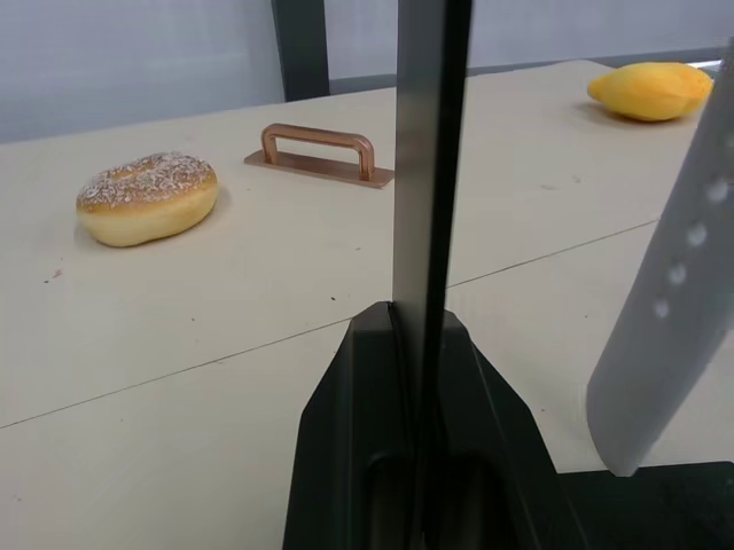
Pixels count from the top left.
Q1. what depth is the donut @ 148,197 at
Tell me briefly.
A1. I'd estimate 0.287 m.

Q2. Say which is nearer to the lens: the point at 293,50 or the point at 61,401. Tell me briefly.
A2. The point at 61,401, I think.

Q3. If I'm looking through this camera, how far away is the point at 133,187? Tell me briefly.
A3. Estimated at 0.291 m.

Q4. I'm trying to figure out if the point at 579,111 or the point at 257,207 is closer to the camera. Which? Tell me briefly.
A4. The nearer one is the point at 257,207.

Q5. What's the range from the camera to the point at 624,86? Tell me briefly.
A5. 0.442 m.

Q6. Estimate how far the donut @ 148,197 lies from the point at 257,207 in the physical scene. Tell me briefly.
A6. Just about 0.074 m.

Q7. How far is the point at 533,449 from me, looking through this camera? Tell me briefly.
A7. Close to 0.062 m.

